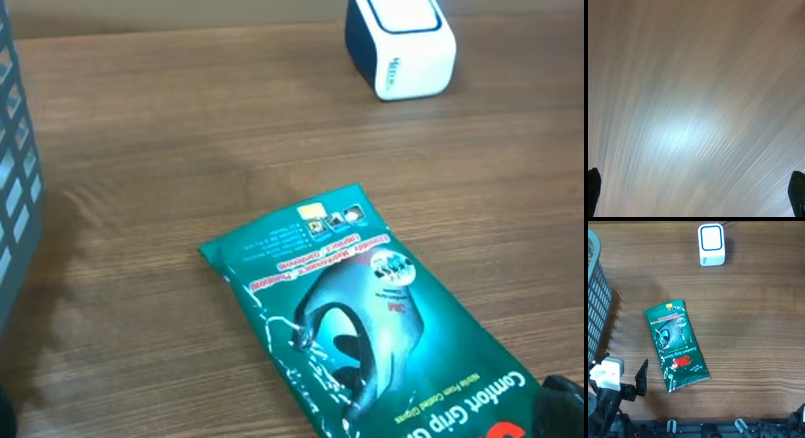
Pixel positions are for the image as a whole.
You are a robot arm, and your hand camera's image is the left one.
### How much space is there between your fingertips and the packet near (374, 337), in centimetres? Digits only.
22.4

